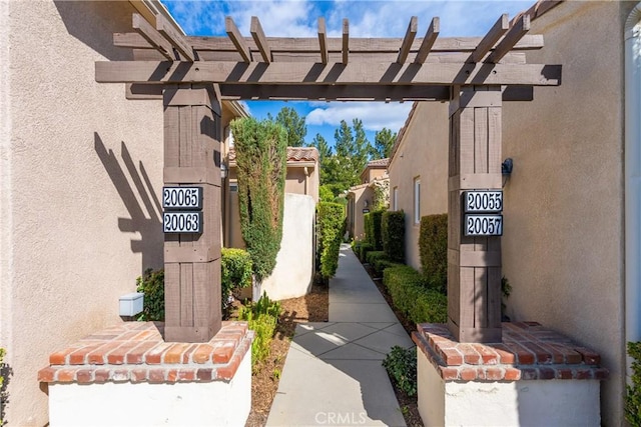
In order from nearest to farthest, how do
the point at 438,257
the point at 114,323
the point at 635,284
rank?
the point at 635,284 < the point at 114,323 < the point at 438,257

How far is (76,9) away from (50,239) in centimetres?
264

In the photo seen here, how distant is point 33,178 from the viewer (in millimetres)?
2936

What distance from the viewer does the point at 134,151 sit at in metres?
4.57

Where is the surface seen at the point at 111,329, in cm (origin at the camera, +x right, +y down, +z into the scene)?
(-252, 140, 362)

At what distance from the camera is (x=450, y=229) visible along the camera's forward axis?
3.44m

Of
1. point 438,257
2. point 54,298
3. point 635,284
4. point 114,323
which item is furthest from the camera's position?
point 438,257

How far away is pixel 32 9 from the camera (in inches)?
116

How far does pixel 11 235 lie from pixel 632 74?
5749 mm

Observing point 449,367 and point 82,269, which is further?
point 82,269

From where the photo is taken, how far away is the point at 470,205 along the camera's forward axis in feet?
10.1

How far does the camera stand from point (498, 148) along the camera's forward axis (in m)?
3.14

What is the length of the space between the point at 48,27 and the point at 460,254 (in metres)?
4.93

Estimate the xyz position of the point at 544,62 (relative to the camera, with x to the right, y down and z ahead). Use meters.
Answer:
(2.76, -1.87, 3.70)

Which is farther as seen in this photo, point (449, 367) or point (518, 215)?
point (518, 215)

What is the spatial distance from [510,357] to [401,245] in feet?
23.3

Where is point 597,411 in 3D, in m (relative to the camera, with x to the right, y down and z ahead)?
(2.62, 1.87, 2.83)

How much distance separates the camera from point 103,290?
386cm

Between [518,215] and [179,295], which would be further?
[518,215]

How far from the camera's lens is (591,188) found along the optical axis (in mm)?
3006

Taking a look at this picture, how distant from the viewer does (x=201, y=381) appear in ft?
9.29

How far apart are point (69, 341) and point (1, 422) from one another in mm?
815

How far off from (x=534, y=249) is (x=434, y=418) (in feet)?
7.93
